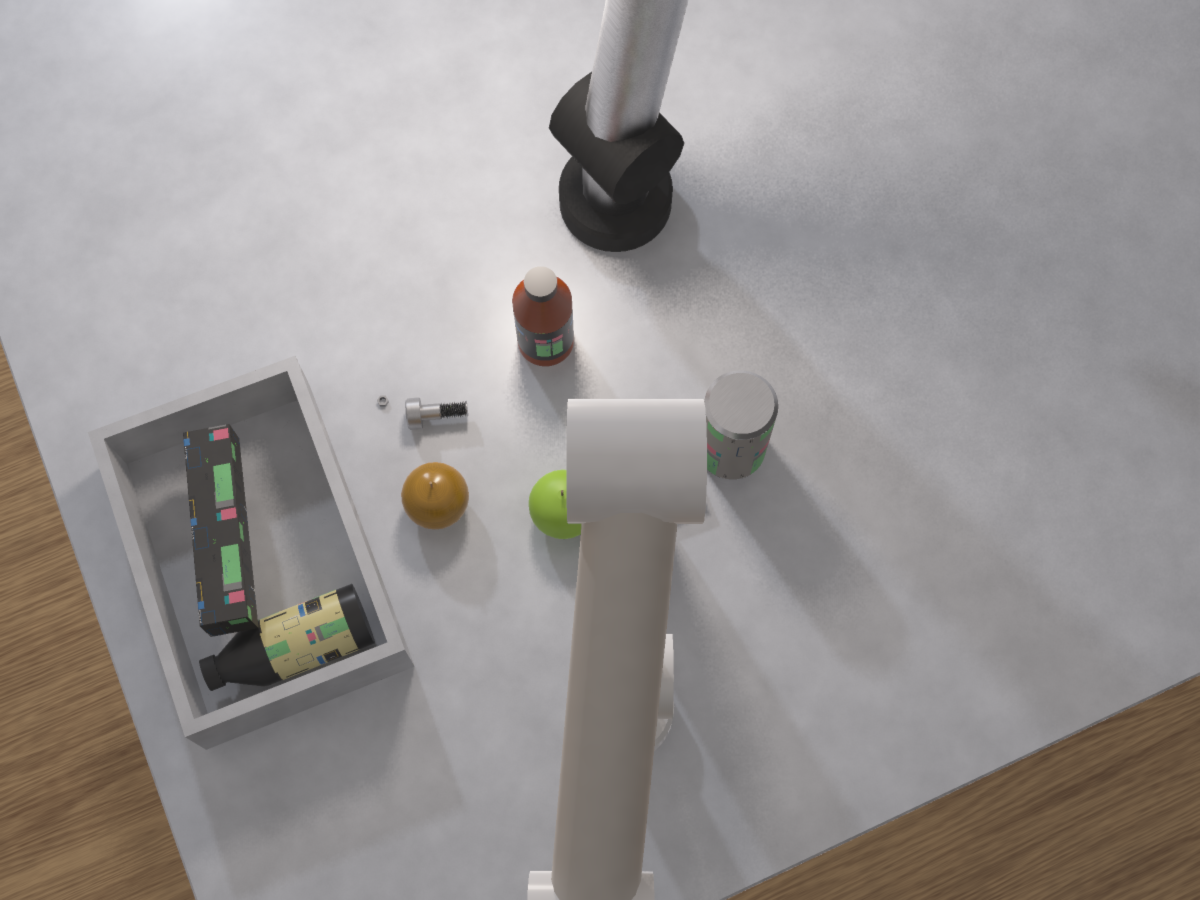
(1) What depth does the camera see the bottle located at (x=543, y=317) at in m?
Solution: 1.42 m
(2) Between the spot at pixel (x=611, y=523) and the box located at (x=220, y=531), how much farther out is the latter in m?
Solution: 0.54 m
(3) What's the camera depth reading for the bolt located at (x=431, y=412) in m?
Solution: 1.48 m
